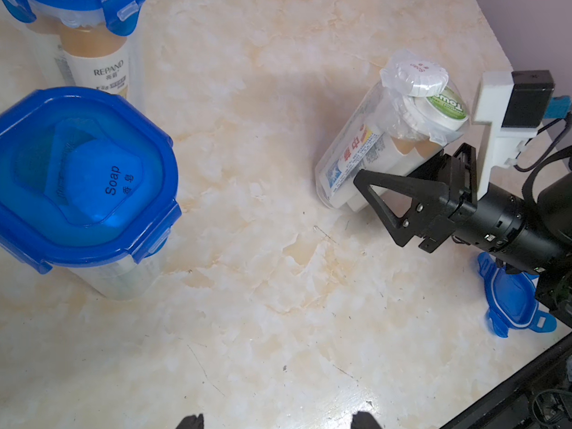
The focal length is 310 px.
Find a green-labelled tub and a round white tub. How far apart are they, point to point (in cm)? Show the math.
Green-labelled tub: pixel (447, 105), depth ≈ 24.3 cm
Round white tub: pixel (413, 73), depth ≈ 24.1 cm
Difference in the image plane ≈ 3.6 cm
Depth difference = 24.3 − 24.1 = 0.2 cm
Distance = √(difference in the image plane² + depth difference²) = √(3.6² + 0.2²) = 3.6 cm
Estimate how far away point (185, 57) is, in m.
0.354
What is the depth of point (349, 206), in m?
0.347
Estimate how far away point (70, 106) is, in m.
0.153
